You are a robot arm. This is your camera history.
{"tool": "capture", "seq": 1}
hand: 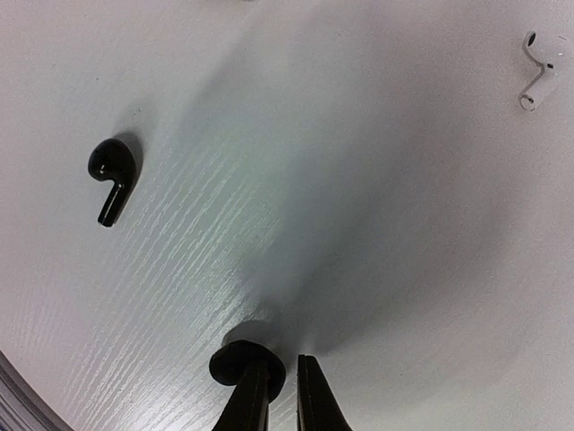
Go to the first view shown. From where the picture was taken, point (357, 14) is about 3.1 inches away.
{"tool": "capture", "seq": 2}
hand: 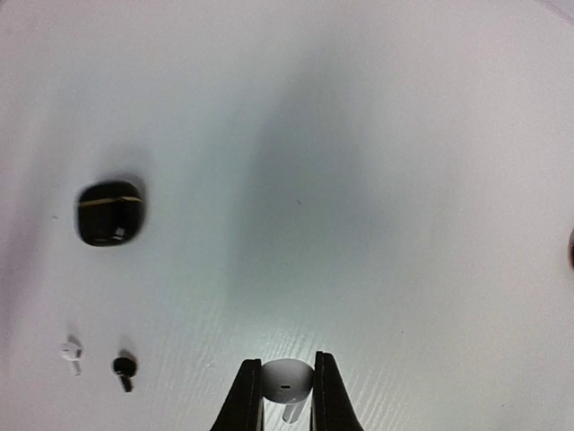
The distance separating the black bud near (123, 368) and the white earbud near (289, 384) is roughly 7.0 inches.
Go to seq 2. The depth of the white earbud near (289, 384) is 3.0 inches.
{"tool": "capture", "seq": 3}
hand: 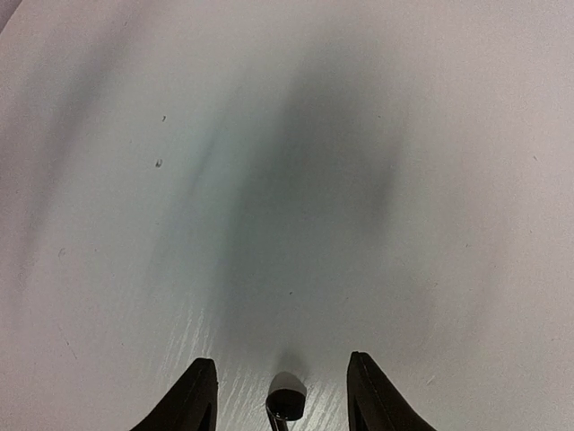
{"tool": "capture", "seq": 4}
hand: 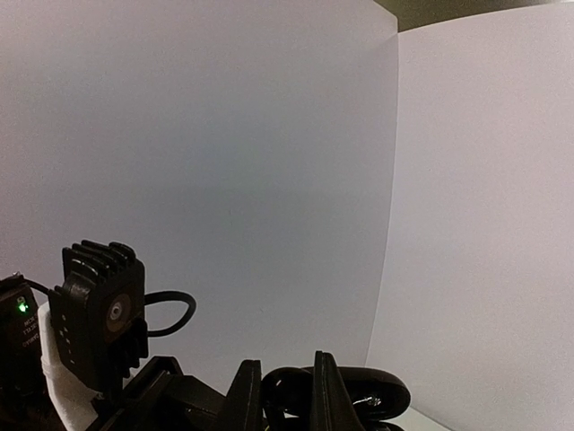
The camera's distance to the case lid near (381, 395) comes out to 3.8 inches.
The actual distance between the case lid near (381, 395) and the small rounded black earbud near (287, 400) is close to 1.4 inches.
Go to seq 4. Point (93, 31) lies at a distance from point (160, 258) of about 13.5 inches.
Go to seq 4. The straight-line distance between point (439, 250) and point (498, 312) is 7.2 inches.
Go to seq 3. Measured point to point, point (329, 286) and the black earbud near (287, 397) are 2.2 inches apart.
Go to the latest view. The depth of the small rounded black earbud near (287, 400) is 3.5 inches.
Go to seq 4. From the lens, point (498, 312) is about 18.5 inches away.
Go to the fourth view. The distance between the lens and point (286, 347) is 23.0 inches.
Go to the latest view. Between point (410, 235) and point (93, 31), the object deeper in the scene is point (410, 235).
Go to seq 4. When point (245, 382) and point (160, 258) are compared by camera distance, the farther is point (160, 258).
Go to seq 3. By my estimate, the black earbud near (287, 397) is 4.9 inches from the camera.
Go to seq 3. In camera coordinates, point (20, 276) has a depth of 6.4 inches.
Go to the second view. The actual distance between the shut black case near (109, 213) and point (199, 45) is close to 5.7 inches.
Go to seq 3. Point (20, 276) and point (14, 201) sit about 2.2 inches from each other.
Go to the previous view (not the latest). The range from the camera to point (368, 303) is 5.1 inches.
